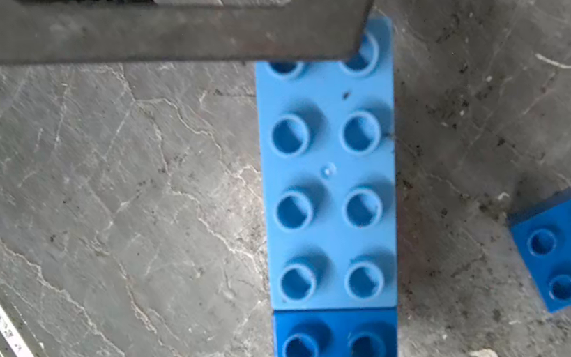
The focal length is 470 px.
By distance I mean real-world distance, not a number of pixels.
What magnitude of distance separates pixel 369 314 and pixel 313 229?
0.024 m

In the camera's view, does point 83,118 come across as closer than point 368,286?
No

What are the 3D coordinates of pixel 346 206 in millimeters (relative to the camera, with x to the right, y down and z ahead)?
(15, 6, 107)

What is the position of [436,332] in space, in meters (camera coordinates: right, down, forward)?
(0.062, 0.059, 0.180)

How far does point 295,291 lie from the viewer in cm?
11.3

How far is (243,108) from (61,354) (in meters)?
0.156

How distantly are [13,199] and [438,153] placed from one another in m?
0.208

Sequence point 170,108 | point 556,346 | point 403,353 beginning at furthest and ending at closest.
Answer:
point 170,108, point 403,353, point 556,346

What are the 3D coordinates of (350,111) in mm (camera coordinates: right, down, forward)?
(15, -14, 107)

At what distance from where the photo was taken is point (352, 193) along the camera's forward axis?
106 millimetres

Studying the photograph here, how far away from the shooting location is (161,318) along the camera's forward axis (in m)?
0.231

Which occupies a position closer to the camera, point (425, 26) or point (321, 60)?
point (321, 60)

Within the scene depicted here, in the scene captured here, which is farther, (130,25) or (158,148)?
(158,148)

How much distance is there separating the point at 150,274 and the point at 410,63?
14.7 cm

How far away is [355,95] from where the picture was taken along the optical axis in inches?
4.20

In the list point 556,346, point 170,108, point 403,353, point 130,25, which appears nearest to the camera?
point 130,25

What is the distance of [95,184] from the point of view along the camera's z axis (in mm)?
238

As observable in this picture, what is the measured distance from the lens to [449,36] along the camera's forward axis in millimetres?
170

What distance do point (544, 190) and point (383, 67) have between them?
9.6cm

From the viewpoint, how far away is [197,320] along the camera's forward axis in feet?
0.734

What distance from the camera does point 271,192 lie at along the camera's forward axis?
11.3 cm

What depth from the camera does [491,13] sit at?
164 millimetres

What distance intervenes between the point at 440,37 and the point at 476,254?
7.8cm
